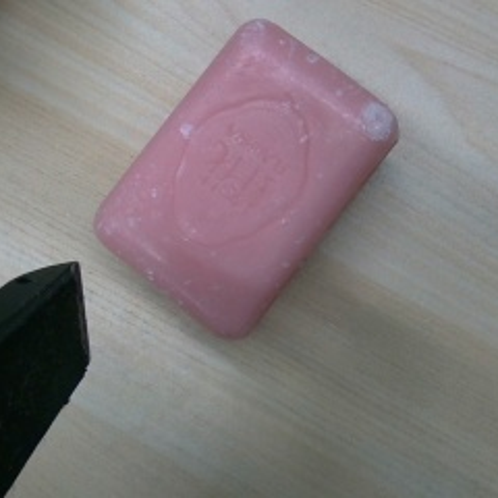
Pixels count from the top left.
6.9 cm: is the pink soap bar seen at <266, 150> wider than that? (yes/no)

No.

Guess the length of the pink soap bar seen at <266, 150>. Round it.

7 cm.

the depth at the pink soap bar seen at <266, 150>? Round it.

12 cm.

